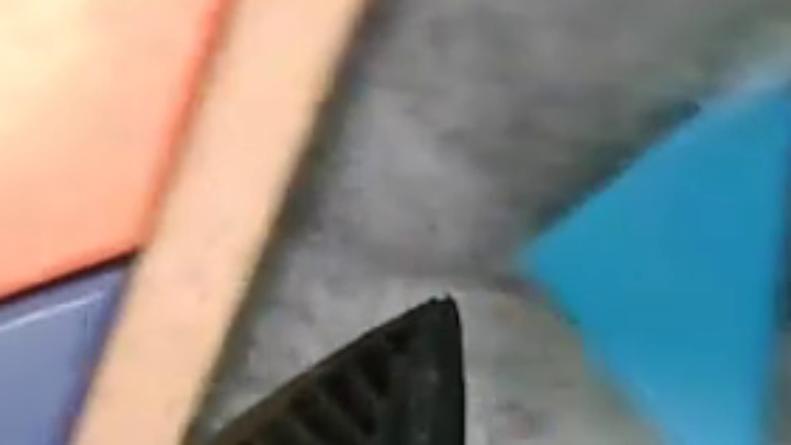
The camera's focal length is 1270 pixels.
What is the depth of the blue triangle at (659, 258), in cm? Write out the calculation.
True size ~ 2.4 cm
Endpoints: (529, 239), (785, 278)
Size in pixels = sqrt((785 - 529)**2 + (278 - 239)**2) = 259 px
Distance from the camera = focal length * true size / size in pixels = 1270 * 2.4 / 259 = 11.8 cm
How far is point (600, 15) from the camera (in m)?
0.12
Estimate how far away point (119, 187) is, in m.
0.12
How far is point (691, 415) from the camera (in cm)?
12.1
